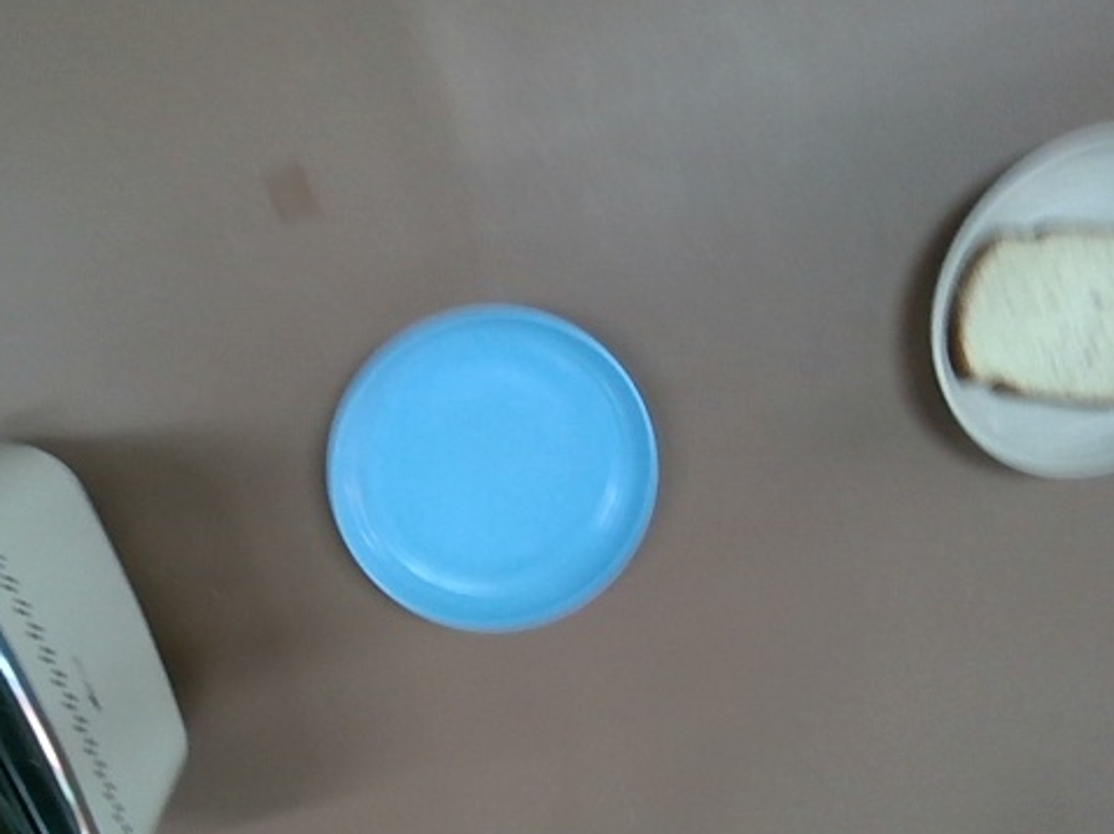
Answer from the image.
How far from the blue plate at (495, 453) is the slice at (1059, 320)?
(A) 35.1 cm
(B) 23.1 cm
A
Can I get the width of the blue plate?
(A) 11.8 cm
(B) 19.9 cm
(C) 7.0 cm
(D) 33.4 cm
B
